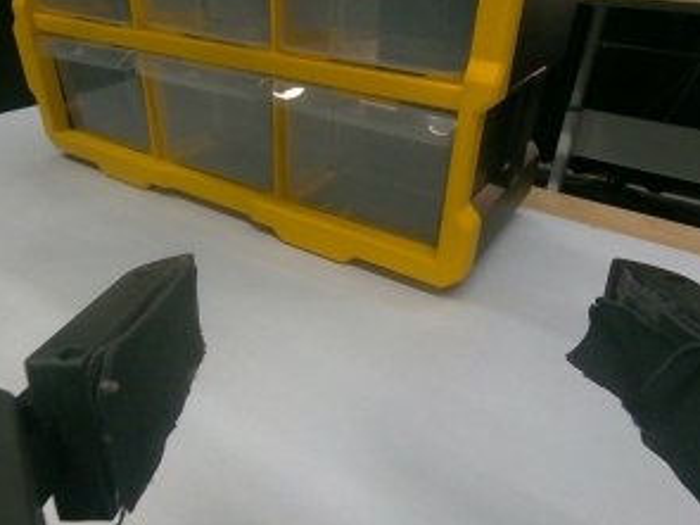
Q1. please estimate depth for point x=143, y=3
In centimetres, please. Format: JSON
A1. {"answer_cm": 34.3}

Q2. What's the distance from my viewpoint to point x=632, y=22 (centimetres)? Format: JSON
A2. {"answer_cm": 144.2}

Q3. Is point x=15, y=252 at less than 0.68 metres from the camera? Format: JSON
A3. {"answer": true}

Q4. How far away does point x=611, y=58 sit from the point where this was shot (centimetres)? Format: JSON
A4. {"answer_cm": 150.4}

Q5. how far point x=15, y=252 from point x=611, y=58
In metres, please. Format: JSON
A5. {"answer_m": 1.642}

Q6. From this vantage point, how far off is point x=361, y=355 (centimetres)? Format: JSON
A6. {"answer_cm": 26.0}

